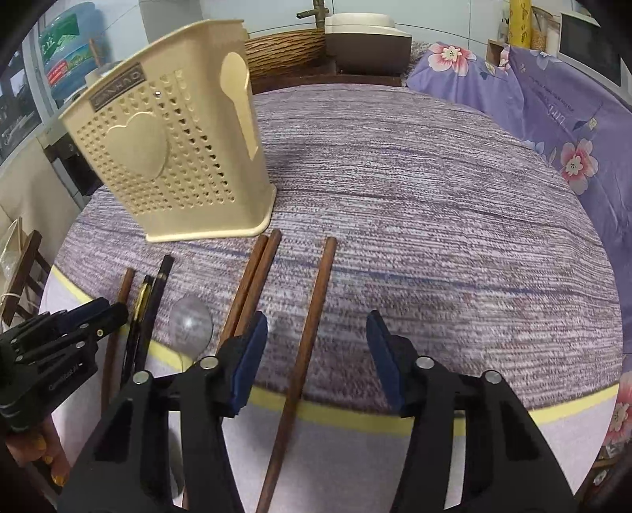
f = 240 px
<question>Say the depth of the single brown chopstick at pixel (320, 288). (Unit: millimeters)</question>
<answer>149 millimeters</answer>
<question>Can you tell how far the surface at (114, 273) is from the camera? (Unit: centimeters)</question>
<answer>18.0 centimeters</answer>
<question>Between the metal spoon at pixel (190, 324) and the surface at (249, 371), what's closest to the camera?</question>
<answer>the surface at (249, 371)</answer>
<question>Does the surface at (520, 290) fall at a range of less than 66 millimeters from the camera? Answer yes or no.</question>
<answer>no</answer>
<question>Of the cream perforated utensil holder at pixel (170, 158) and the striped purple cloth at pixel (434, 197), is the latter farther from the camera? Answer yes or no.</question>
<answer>yes</answer>
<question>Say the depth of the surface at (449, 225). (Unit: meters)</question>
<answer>0.169 meters</answer>
